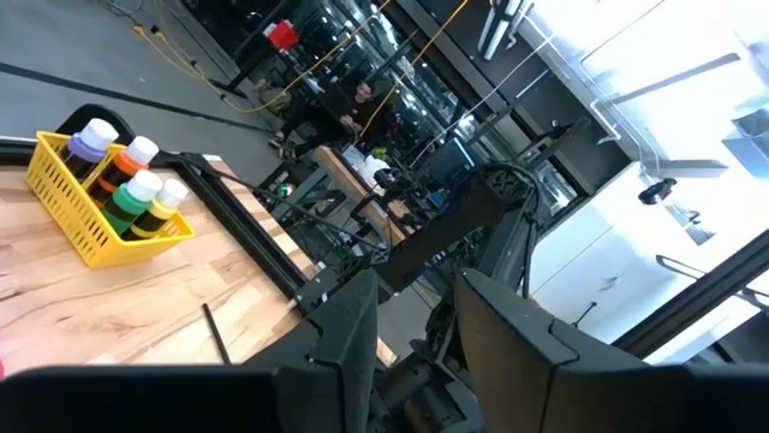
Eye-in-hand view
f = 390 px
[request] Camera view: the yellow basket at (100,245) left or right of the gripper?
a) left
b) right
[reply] a
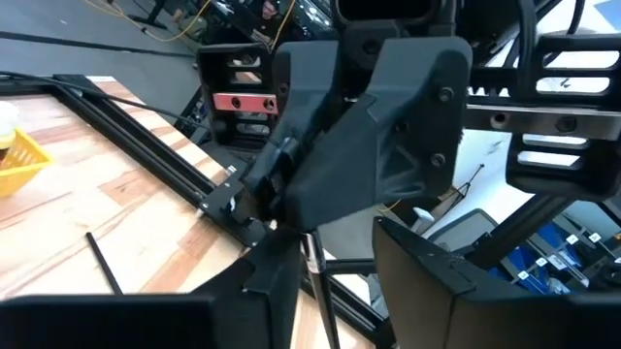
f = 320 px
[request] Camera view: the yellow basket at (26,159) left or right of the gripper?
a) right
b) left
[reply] b
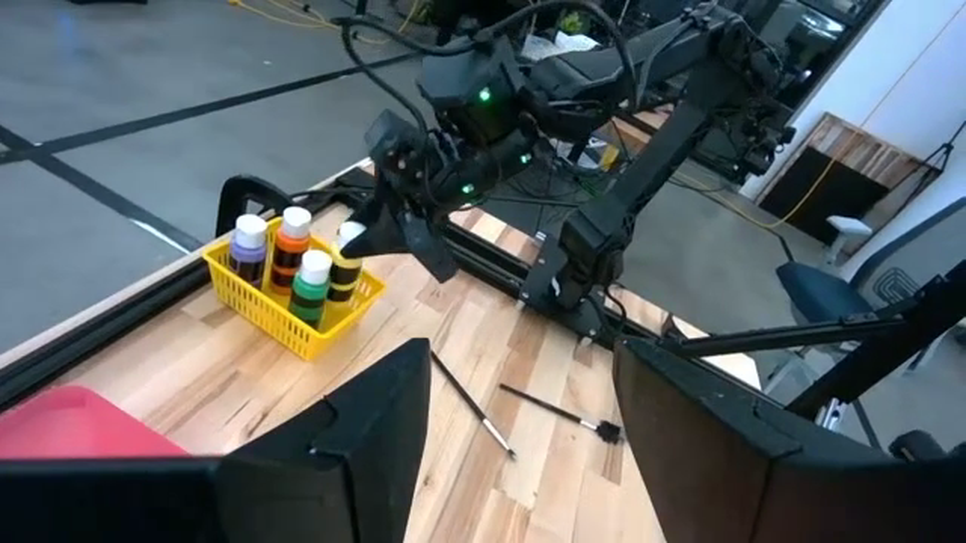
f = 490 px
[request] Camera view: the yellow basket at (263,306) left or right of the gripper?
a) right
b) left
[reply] b
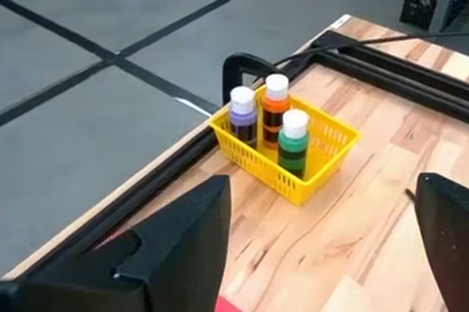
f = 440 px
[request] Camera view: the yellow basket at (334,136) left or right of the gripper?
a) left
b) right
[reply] b
